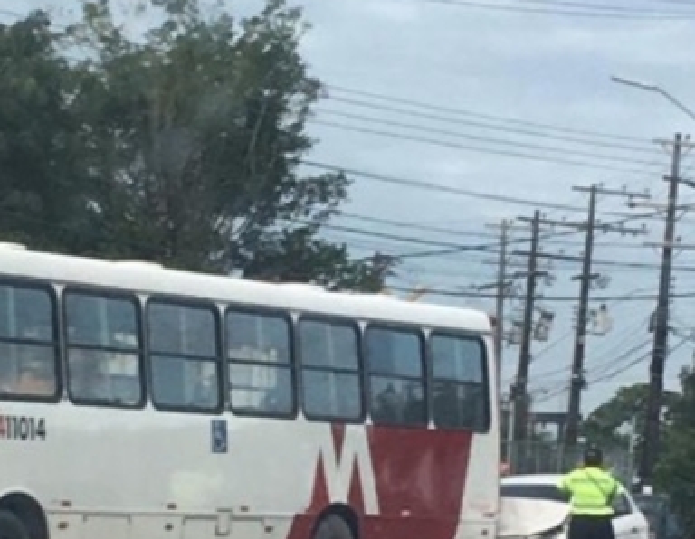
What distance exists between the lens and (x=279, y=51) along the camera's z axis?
57142 mm

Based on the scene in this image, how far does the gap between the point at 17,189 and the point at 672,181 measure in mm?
25046

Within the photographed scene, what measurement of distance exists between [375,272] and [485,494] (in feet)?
98.0

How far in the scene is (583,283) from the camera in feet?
253

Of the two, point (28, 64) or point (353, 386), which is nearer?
point (353, 386)

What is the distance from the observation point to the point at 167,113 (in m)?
55.6

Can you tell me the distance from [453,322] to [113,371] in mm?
6283

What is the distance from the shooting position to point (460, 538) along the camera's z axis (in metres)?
31.1

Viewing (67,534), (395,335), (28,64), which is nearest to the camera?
(67,534)

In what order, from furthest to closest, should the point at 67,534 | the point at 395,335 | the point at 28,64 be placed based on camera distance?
the point at 28,64, the point at 395,335, the point at 67,534

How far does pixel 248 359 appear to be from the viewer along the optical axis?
28057mm

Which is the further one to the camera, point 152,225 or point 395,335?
point 152,225

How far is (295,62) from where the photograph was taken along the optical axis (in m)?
57.1

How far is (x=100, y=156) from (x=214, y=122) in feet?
8.01

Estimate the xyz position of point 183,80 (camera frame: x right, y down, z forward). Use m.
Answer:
(-3.23, -3.73, 55.70)

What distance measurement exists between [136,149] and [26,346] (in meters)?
30.8

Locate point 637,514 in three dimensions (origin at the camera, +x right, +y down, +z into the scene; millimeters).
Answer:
(3421, 2887, 33070)

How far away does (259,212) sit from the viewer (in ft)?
186

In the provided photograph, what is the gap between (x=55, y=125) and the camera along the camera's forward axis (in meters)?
52.4

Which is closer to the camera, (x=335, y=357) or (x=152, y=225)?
(x=335, y=357)

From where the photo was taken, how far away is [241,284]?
28201mm

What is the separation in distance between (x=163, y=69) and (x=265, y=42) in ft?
7.44

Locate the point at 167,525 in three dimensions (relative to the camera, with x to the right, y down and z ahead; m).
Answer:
(-1.72, 2.44, 26.79)
